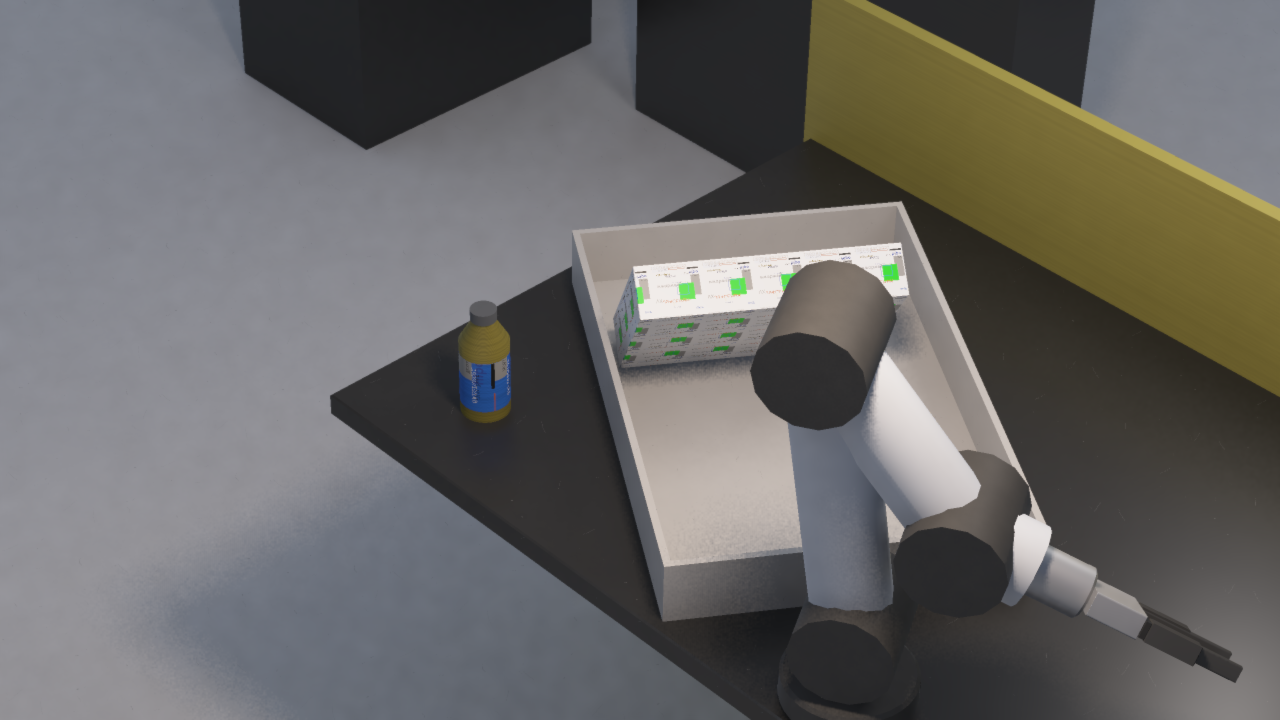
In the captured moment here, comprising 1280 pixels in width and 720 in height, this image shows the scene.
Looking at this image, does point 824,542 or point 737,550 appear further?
point 737,550

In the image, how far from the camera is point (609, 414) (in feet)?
9.949

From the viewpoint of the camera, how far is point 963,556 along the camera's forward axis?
246.8cm

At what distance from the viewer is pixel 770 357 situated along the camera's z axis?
2407 millimetres

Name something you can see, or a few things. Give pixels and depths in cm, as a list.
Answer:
- bottle [484, 366]: 298.7 cm

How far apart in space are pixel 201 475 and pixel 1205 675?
180.0cm

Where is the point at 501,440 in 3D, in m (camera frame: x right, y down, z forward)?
(-0.153, 0.089, 3.011)

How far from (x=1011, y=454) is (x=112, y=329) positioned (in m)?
1.904

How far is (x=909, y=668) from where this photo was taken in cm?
268.4

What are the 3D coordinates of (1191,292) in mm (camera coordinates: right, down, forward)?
(634, -78, 3128)

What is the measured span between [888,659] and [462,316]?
190.2 cm

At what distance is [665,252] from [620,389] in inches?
12.62

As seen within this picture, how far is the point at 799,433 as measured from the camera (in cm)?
248.0

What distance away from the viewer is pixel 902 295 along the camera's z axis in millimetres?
2966

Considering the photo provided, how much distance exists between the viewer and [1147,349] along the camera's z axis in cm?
316.2

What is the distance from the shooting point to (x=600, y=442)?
9.879ft

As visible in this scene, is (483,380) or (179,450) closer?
(483,380)
